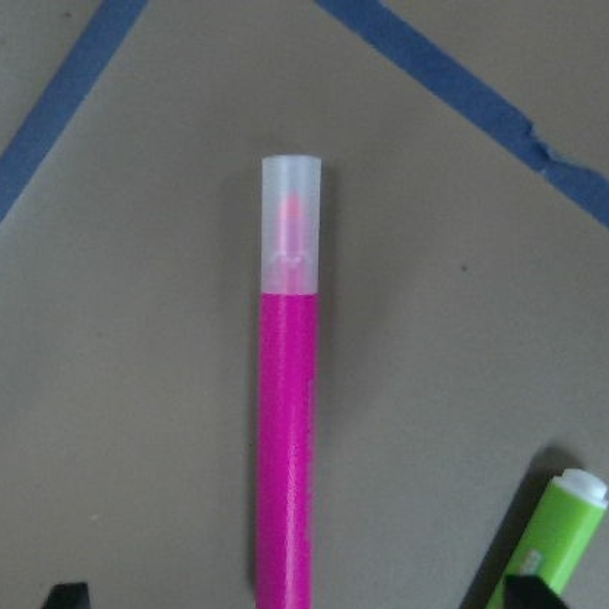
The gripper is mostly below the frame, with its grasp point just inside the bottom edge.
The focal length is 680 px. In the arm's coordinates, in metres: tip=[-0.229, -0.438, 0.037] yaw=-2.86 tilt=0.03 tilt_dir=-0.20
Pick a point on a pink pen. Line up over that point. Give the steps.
Pink pen: at (284, 454)
Going straight down, the gripper lands at: (288, 546)
Gap right in the image ≈ -0.002 m
Gap up in the image ≈ 0.027 m
Image right, in the arm's axes = (cos(yaw), sin(yaw)) = (cos(-2.86), sin(-2.86)) = (-0.961, -0.278)
Image up, in the arm's axes = (-sin(yaw), cos(yaw)) = (0.278, -0.961)
Move = gap right · image right + gap up · image up = -0.002 · (-0.961, -0.278) + 0.027 · (0.278, -0.961) = (0.009, -0.025) m
Target = tip + move = (-0.229, -0.438) + (0.009, -0.025) = (-0.220, -0.463) m
Distance to move = √(0.009² + (-0.025)²) = 0.027 m
Lined up to begin with (within 0.02 m)? 0.027 ≥ 0.02, so no
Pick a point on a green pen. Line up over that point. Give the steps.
Green pen: at (558, 535)
Going straight down, the gripper lands at: (288, 546)
Gap right in the image ≈ 0.073 m
Gap up in the image ≈ 0.003 m
Image right, in the arm's axes = (cos(yaw), sin(yaw)) = (cos(-2.86), sin(-2.86)) = (-0.961, -0.278)
Image up, in the arm's axes = (-sin(yaw), cos(yaw)) = (0.278, -0.961)
Move = gap right · image right + gap up · image up = 0.073 · (-0.961, -0.278) + 0.003 · (0.278, -0.961) = (-0.069, -0.023) m
Target = tip + move = (-0.229, -0.438) + (-0.069, -0.023) = (-0.298, -0.461) m
Distance to move = √((-0.069)² + (-0.023)²) = 0.073 m
Lined up to begin with (within 0.02 m)? 0.073 ≥ 0.02, so no
